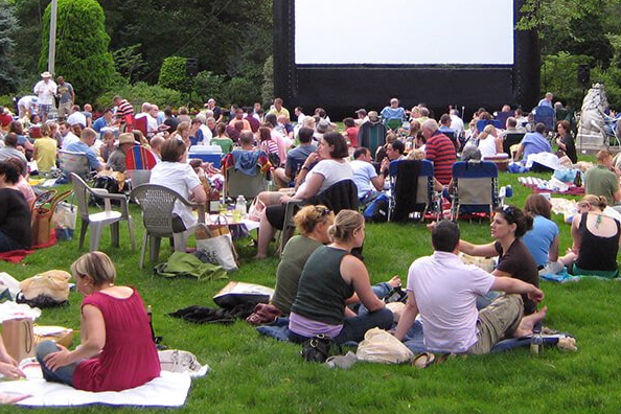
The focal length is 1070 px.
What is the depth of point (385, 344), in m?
5.95
